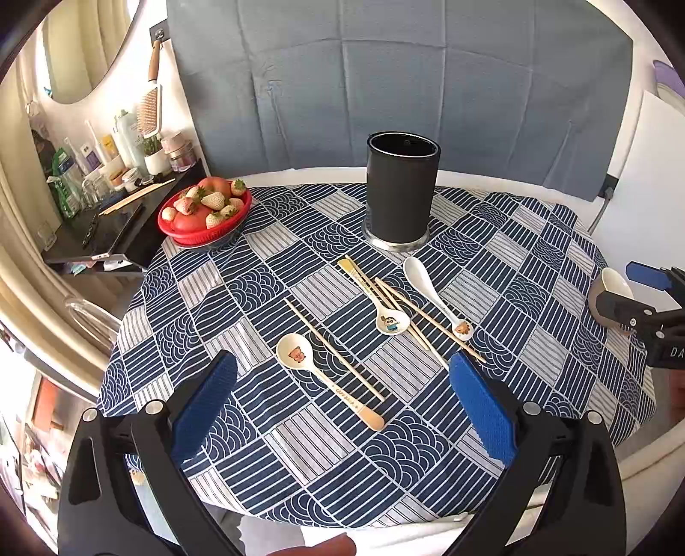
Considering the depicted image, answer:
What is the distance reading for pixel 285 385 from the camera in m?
0.283

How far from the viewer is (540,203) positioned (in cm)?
49.1

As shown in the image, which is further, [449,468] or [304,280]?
[304,280]

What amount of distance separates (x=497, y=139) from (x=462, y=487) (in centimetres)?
65.6

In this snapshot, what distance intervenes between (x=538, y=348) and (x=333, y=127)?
0.565 metres

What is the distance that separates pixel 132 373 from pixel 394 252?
1.483 ft

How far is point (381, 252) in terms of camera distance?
16.16 inches

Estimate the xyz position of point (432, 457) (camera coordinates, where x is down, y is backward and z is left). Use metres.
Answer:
(0.189, -0.218, -0.096)

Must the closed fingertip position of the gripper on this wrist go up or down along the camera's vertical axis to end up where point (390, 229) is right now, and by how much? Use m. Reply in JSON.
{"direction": "up", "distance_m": 0.108}

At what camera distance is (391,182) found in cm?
33.0

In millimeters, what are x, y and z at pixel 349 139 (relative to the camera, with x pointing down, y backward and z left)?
(-309, -532, -19)

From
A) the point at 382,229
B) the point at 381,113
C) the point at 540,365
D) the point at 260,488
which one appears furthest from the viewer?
the point at 381,113

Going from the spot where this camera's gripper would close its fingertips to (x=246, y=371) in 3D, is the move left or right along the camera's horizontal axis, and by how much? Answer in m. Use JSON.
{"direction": "left", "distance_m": 0.116}

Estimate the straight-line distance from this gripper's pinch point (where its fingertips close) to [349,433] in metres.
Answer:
0.173

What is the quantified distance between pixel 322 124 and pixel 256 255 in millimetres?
325

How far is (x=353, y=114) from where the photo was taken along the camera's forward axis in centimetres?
48.1

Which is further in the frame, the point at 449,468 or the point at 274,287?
the point at 274,287

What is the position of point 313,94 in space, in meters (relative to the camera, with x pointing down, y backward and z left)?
(-0.380, -0.448, 0.057)

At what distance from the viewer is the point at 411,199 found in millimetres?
344

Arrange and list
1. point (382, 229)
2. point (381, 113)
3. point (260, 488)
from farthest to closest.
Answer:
1. point (381, 113)
2. point (382, 229)
3. point (260, 488)

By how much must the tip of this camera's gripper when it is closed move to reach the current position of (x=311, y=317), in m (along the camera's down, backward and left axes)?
(0.016, -0.210, 0.039)

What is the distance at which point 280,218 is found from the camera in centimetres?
48.1

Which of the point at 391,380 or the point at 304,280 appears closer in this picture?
the point at 391,380

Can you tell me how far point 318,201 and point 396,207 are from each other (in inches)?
8.02

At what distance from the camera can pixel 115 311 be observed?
55.6 cm

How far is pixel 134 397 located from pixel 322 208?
46.2 cm

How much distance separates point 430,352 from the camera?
11.79 inches
